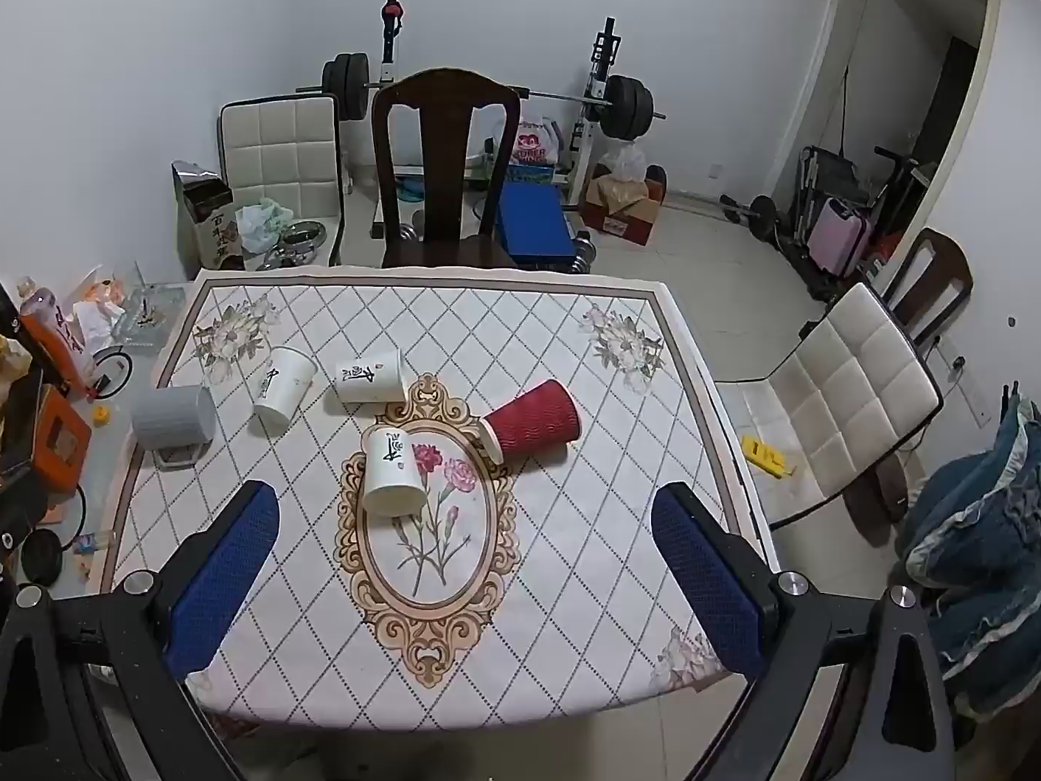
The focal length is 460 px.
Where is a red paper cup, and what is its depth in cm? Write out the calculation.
Position in the image: (539, 419)
Endpoints: (481, 437), (574, 406)
Apparent span = √((574 - 481)² + (437 - 406)²) = 98 px
Physical span ≈ 12.1 cm
Distance from the camera = focal length · physical span / apparent span = 460 · 12.1 / 98 = 56.8 cm
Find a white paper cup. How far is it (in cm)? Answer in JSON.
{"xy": [391, 492], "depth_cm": 48.2}
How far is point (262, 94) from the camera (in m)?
1.544
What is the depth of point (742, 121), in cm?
221.7
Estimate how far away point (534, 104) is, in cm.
218.0
